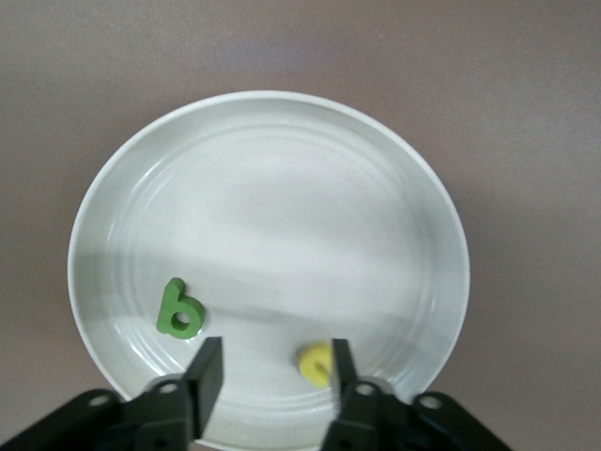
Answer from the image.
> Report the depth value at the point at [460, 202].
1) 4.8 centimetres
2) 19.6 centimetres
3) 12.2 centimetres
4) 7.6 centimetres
2) 19.6 centimetres
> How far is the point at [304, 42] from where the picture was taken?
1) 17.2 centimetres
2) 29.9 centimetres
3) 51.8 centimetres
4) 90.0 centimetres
1) 17.2 centimetres
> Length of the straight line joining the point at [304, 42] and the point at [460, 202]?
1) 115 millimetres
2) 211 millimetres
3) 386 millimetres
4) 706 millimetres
1) 115 millimetres
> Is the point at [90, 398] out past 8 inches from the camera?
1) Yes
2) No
2) No
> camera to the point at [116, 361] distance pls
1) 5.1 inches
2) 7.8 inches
2) 7.8 inches
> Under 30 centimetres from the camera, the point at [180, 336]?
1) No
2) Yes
2) Yes
